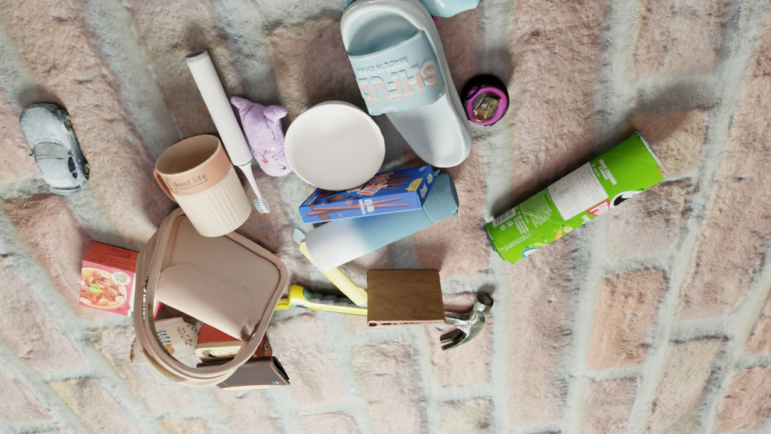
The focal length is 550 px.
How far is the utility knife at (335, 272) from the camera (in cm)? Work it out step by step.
Edge pixels: (292, 234), (367, 304)
Real span across the line of sight ≈ 15.3 cm
Span in pixels = √((367 - 292)² + (304 - 234)²) = 103 px
Depth = focal length · real span / span in pixels = 550 · 15.3 / 103 = 81.7 cm
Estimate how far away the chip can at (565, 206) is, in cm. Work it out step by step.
Edge pixels: (494, 248), (655, 153)
Real span across the line of sight ≈ 25.0 cm
Span in pixels = √((655 - 494)² + (248 - 153)²) = 187 px
Depth = focal length · real span / span in pixels = 550 · 25.0 / 187 = 73.5 cm
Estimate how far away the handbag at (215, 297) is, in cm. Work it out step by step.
Edge pixels: (237, 232), (171, 379)
Real span across the line of sight ≈ 21.2 cm
Span in pixels = √((237 - 171)² + (379 - 232)²) = 161 px
Depth = focal length · real span / span in pixels = 550 · 21.2 / 161 = 72.4 cm
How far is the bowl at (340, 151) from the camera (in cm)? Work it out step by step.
Edge pixels: (284, 146), (385, 146)
Real span across the line of sight ≈ 12.3 cm
Span in pixels = 385 - 284 = 101 px
Depth = focal length · real span / span in pixels = 550 · 12.3 / 101 = 67.0 cm
